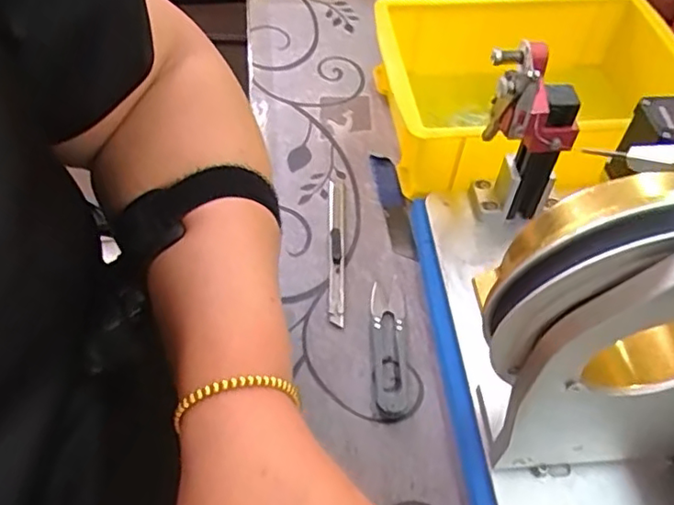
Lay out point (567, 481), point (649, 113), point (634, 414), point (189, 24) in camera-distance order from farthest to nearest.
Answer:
point (649, 113) > point (189, 24) > point (567, 481) > point (634, 414)

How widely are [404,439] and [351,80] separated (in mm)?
374

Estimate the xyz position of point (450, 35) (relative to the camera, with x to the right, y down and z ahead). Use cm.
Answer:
(10.8, -20.7, 57.8)

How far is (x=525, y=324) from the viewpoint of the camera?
24.2 centimetres

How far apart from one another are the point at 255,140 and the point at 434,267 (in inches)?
6.36

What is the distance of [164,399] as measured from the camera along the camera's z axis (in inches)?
12.63

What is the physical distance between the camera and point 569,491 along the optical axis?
1.072 ft

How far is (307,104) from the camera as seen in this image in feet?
1.855

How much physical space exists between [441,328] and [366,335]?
50 millimetres

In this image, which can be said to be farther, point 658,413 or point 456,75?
point 456,75

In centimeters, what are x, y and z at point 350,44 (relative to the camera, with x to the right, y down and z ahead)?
(1.4, -22.5, 65.6)

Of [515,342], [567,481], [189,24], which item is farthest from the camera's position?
[189,24]

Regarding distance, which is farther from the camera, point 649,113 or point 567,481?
point 649,113

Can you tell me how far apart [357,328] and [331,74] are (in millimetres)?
303

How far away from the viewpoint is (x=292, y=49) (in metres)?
0.635

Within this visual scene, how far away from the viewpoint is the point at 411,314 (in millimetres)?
420

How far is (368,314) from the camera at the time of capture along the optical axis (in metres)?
0.418

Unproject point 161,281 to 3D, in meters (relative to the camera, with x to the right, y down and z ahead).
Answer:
(-0.079, 0.013, 0.274)

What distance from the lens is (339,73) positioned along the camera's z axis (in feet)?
1.988

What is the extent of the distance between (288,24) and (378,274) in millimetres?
355

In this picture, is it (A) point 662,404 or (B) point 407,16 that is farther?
(B) point 407,16

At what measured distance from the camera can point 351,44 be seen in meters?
0.654

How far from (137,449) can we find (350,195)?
268 mm
